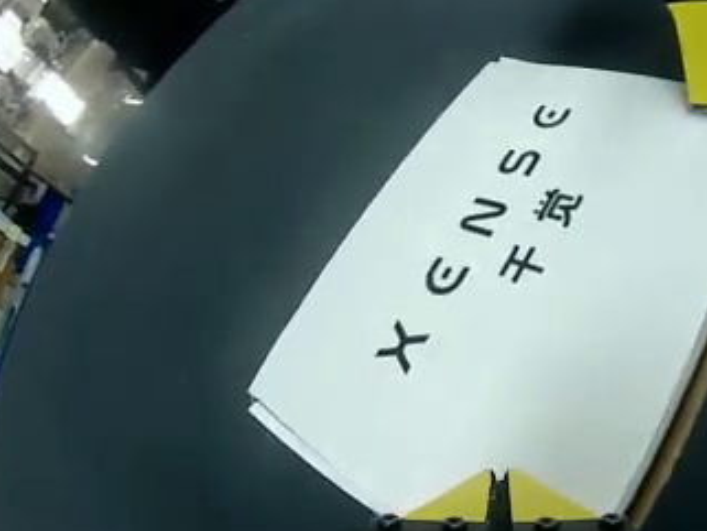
<question>If I'm looking through this camera, how far away is the box near x=523, y=272, in centimetres?</question>
<answer>14 centimetres</answer>
<question>distance the spot at x=487, y=3 and the box near x=523, y=272
[centimetres]</question>
<answer>28 centimetres</answer>
<question>What's the distance to the spot at x=514, y=457 from the camera position, in centimetres?</question>
<answer>11 centimetres</answer>
<question>Please tell me the depth of the spot at x=501, y=446 as seen from the camera. [centimetres]</question>
<answer>12 centimetres</answer>
<question>distance from camera to the spot at x=382, y=14, in centimetres?</question>
<answer>37 centimetres</answer>
<question>What distance is there between the spot at x=501, y=446 and the spot at x=194, y=448, in centimetres?</question>
<answer>19 centimetres</answer>
<question>What depth does the camera see the spot at x=170, y=349 at, in centimetres?</question>
<answer>29 centimetres</answer>
